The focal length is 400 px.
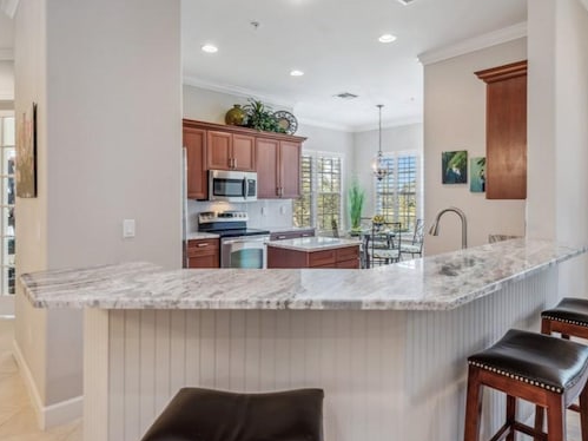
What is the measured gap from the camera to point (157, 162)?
9.20 feet

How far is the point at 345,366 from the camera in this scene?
137cm

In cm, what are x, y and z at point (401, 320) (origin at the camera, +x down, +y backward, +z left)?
(33, -133, -35)

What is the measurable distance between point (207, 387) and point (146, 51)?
7.46ft

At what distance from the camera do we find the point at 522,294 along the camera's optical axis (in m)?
2.12

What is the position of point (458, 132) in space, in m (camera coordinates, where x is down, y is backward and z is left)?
(-0.94, -4.22, -1.77)

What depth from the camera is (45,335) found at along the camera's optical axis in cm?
247

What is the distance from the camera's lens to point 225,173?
551 cm

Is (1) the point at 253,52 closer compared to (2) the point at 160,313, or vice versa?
(2) the point at 160,313

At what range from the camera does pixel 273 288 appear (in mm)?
1251

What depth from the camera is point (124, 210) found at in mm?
2667

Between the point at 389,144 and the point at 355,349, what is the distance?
24.1ft

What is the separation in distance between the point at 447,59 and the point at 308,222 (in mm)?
4291

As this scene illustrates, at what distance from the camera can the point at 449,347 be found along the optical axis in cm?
156

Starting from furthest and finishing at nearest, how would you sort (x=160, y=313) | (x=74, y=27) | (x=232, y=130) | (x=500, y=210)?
(x=232, y=130), (x=500, y=210), (x=74, y=27), (x=160, y=313)

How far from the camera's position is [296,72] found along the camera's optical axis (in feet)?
16.9

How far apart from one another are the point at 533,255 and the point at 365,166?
22.6ft

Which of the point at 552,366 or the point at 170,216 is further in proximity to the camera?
the point at 170,216

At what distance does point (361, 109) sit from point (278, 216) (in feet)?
7.94

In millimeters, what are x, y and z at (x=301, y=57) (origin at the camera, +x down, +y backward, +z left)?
(-1872, -4579, -85)

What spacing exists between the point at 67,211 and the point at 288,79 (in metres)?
3.78

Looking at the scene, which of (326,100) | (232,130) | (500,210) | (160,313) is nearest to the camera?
(160,313)
